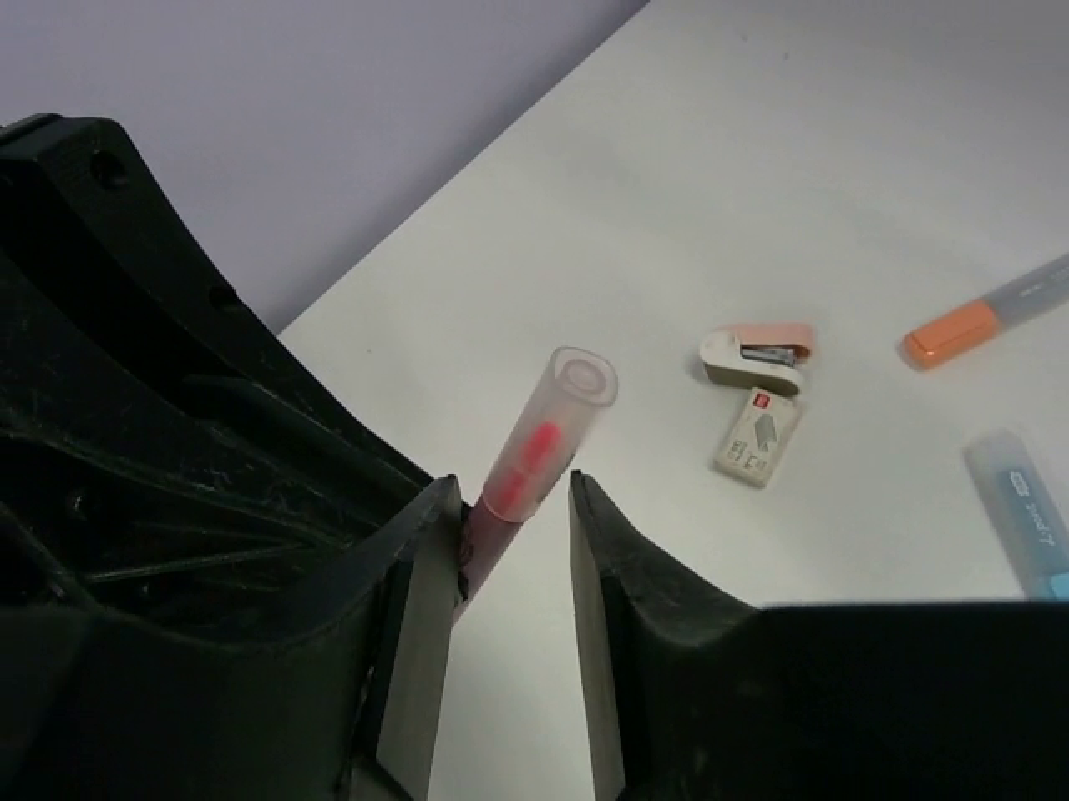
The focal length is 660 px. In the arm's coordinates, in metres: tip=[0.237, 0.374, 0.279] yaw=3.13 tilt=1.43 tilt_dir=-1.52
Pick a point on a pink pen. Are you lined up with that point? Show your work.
Pink pen: pixel (498, 509)
Spot straight below the gripper: (719, 669)
Error right in the picture ≈ 0.000 m
Error up in the picture ≈ -0.008 m (measured in the arm's xy plane; from this camera angle, the point appears above the landing spot)
Picture right, in the arm's axes = (cos(yaw), sin(yaw)) = (cos(3.13), sin(3.13)) = (-1.000, 0.012)
Picture up, in the arm's axes = (-sin(yaw), cos(yaw)) = (-0.012, -1.000)
Move = error right · picture right + error up · picture up = 0.000 · (-1.000, 0.012) + (-0.008) · (-0.012, -1.000) = (0.000, 0.008) m
Target = tip + move = (0.237, 0.374) + (0.000, 0.008) = (0.237, 0.382) m
Distance to move = √(0.000² + 0.008²) = 0.008 m
Lined up (within 0.02 m)? 0.008 < 0.02, so yes
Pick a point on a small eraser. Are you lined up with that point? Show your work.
Small eraser: pixel (752, 451)
Spot straight below the gripper: (719, 669)
Error right in the picture ≈ 0.039 m
Error up in the picture ≈ 0.113 m
Picture right, in the arm's axes = (cos(yaw), sin(yaw)) = (cos(3.13), sin(3.13)) = (-1.000, 0.012)
Picture up, in the arm's axes = (-sin(yaw), cos(yaw)) = (-0.012, -1.000)
Move = error right · picture right + error up · picture up = 0.039 · (-1.000, 0.012) + 0.113 · (-0.012, -1.000) = (-0.040, -0.113) m
Target = tip + move = (0.237, 0.374) + (-0.040, -0.113) = (0.197, 0.261) m
Distance to move = √((-0.040)² + (-0.113)²) = 0.120 m
Lined up (within 0.02 m)? 0.120 ≥ 0.02, so no
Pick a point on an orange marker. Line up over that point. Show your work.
Orange marker: pixel (1041, 291)
Spot straight below the gripper: (719, 669)
Error right in the picture ≈ 0.207 m
Error up in the picture ≈ 0.179 m
Picture right, in the arm's axes = (cos(yaw), sin(yaw)) = (cos(3.13), sin(3.13)) = (-1.000, 0.012)
Picture up, in the arm's axes = (-sin(yaw), cos(yaw)) = (-0.012, -1.000)
Move = error right · picture right + error up · picture up = 0.207 · (-1.000, 0.012) + 0.179 · (-0.012, -1.000) = (-0.209, -0.177) m
Target = tip + move = (0.237, 0.374) + (-0.209, -0.177) = (0.028, 0.197) m
Distance to move = √((-0.209)² + (-0.177)²) = 0.274 m
Lined up already (within 0.02 m)? 0.274 ≥ 0.02, so no
